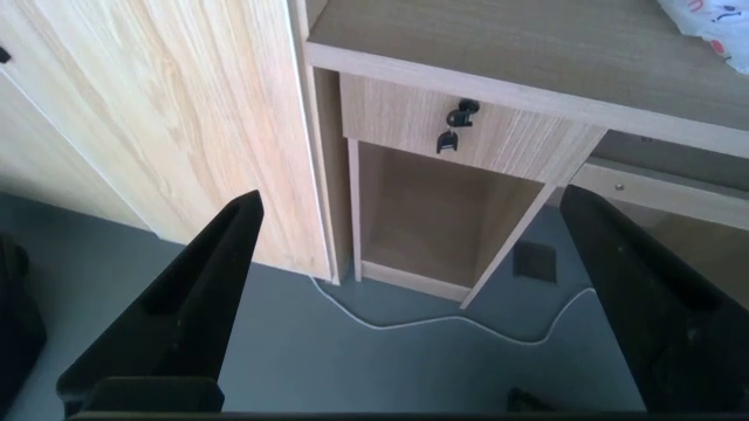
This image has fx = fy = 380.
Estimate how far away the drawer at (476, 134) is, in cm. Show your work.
Real size ≈ 29.5 cm
Endpoints: (342, 106), (586, 157)
Apparent size = √((586 − 342)² + (157 − 106)²) = 249 px
Distance = focal length × real size / apparent size = 380 × 29.5 / 249 = 45.0 cm
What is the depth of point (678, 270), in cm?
9.0
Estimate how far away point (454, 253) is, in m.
0.923
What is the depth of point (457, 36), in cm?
40.0
